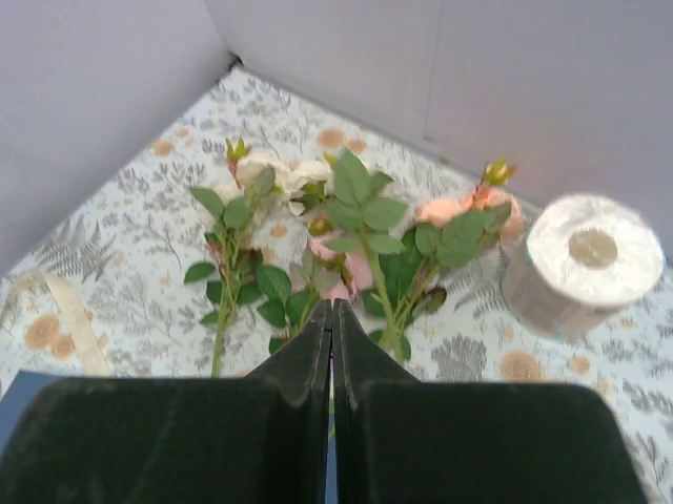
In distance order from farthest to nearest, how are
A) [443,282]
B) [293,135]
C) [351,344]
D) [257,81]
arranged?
[257,81]
[293,135]
[443,282]
[351,344]

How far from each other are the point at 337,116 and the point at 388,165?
12.2cm

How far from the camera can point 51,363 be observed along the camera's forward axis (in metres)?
0.49

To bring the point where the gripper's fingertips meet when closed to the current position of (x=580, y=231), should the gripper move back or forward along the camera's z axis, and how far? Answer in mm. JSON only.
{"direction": "forward", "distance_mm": 209}

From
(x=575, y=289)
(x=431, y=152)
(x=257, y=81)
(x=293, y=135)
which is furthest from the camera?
(x=257, y=81)

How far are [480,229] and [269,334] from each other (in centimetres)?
25.4

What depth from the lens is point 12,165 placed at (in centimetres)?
54.3

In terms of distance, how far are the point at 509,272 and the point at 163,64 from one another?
593 millimetres

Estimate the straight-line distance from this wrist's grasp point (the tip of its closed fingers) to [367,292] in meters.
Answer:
0.28

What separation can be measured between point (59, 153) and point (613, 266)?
69.1 cm

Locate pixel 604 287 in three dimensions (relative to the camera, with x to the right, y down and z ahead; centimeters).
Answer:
(21.8, 2.5, 33.4)

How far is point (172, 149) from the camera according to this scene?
62.2 cm

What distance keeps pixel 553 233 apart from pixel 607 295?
6.6 cm

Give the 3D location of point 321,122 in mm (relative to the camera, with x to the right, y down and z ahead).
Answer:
(-23, -198, 607)

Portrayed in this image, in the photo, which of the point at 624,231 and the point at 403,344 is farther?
the point at 403,344

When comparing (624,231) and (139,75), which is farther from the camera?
(139,75)

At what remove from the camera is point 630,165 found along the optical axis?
39.8 cm

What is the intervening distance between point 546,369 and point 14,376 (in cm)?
59.9

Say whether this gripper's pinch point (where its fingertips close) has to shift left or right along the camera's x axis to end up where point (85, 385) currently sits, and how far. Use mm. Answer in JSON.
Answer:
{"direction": "left", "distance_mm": 20}

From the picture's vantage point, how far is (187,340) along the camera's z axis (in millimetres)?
477

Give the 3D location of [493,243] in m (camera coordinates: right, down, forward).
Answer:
(0.166, -0.014, 0.436)

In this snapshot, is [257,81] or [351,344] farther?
[257,81]

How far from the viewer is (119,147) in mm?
652

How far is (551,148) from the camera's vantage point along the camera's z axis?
44.3cm

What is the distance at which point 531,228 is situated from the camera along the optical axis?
1.219 ft

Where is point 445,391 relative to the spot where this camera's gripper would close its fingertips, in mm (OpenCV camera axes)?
(10, -8, -116)

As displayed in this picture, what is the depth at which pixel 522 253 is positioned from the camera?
14.88 inches
